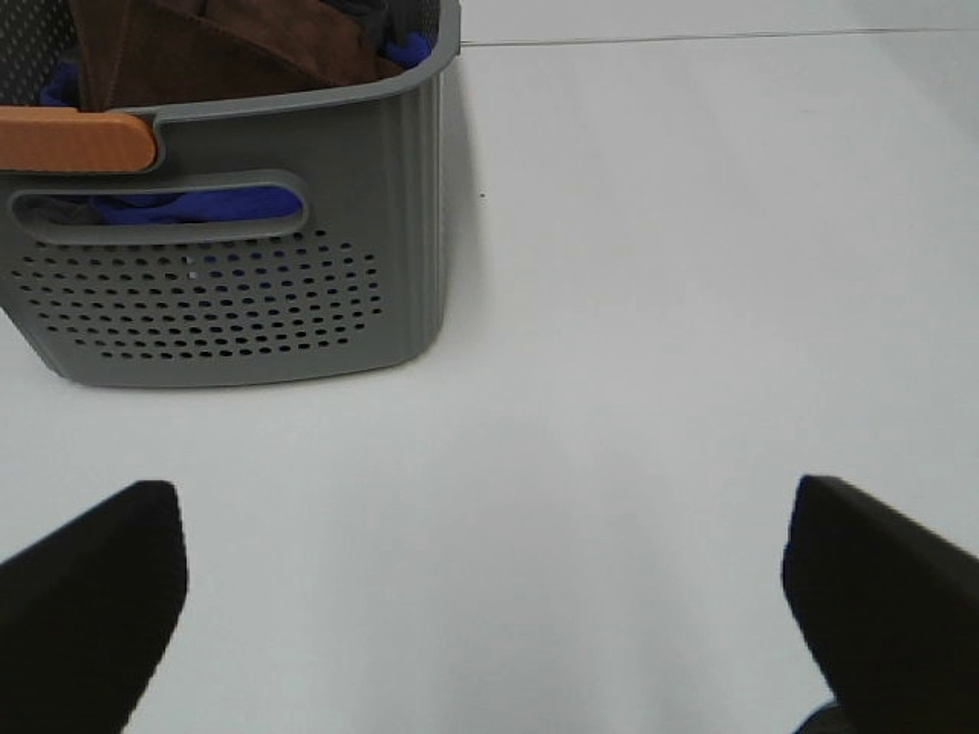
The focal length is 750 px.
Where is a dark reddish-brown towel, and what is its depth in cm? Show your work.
Position in the image: (231, 46)
Opposite edges: (80, 56), (364, 30)
Size in the image = sqrt((364 - 80)^2 + (56 - 30)^2) = 285 px
True size ≈ 18.0 cm
Distance from the camera = focal length * true size / size in the image = 750 * 18.0 / 285 = 47.4 cm
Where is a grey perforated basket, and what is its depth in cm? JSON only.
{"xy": [231, 292], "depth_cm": 36.9}
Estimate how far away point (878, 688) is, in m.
0.099
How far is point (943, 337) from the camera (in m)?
0.470
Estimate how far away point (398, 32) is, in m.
0.593
